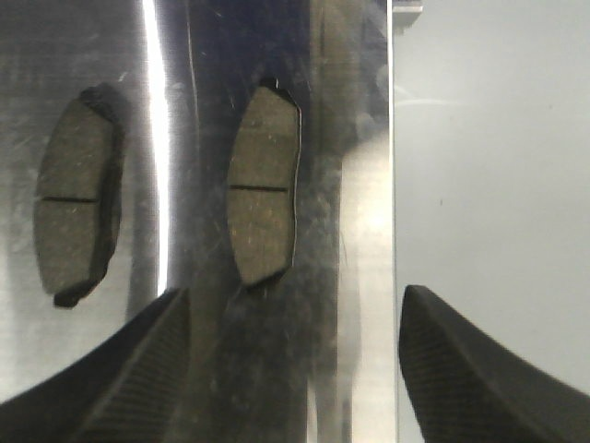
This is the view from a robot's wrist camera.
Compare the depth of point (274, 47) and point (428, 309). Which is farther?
Point (274, 47)
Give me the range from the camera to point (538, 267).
~90.1 centimetres
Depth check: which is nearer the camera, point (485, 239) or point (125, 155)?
Point (125, 155)
